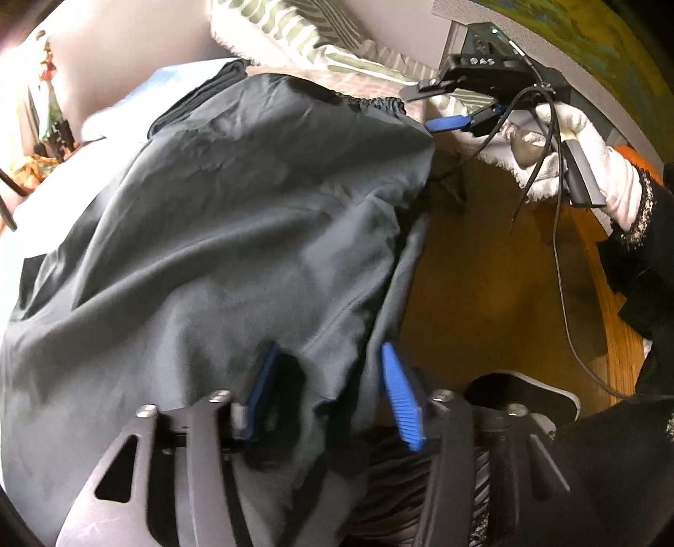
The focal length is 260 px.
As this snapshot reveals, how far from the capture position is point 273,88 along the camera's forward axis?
150 millimetres

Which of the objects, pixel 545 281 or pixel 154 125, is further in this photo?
pixel 545 281

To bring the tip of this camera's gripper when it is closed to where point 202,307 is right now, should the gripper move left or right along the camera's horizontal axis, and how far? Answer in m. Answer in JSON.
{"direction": "left", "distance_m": 0.065}

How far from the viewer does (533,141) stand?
6.48 inches

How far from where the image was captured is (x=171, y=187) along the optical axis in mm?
131

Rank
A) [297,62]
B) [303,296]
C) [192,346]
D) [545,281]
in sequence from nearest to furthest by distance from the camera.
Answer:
[192,346], [303,296], [297,62], [545,281]

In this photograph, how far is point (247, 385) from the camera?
0.084 metres

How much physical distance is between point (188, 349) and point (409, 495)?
253mm

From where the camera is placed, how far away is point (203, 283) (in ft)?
0.409

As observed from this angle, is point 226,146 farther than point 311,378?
Yes

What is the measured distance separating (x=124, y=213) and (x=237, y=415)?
139 millimetres

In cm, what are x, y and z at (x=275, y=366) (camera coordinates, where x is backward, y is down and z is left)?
(-10.4, 3.7, 2.5)

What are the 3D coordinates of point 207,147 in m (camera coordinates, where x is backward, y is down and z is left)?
(-0.138, -0.086, 0.082)

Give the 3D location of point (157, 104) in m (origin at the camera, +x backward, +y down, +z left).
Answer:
(-0.236, -0.245, 0.246)

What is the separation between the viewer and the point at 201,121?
0.458 feet

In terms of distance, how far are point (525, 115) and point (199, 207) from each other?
0.276 metres

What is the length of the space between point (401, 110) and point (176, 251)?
21.7cm

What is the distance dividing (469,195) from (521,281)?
0.365m

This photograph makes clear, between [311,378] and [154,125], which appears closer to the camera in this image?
[311,378]

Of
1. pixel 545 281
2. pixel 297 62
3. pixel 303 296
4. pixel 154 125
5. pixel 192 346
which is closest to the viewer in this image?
pixel 192 346

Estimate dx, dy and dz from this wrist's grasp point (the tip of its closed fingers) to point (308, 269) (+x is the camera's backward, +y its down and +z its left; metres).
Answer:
(-0.007, -0.040, 0.013)

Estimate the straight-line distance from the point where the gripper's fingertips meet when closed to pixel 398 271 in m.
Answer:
0.054

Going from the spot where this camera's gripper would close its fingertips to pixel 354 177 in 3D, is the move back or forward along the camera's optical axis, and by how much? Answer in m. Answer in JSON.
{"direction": "forward", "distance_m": 0.042}

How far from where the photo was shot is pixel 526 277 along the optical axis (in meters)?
0.730

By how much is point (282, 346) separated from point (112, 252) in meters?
0.122

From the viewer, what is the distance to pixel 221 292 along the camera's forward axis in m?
0.124

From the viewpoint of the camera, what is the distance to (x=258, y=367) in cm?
9.4
